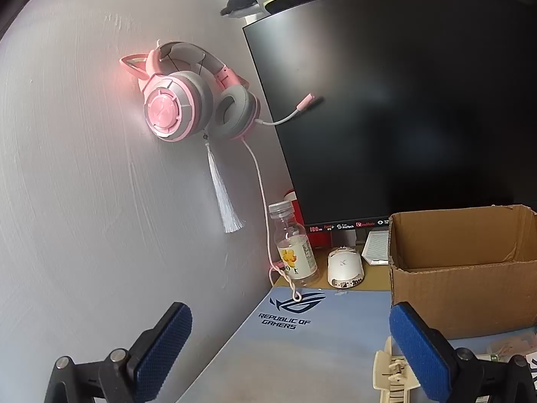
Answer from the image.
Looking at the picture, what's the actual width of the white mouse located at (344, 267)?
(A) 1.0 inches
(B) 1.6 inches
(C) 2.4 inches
C
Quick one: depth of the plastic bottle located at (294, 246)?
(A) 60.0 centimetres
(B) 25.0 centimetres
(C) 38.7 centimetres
C
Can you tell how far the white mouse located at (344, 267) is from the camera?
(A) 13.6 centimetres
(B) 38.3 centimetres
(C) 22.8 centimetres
B
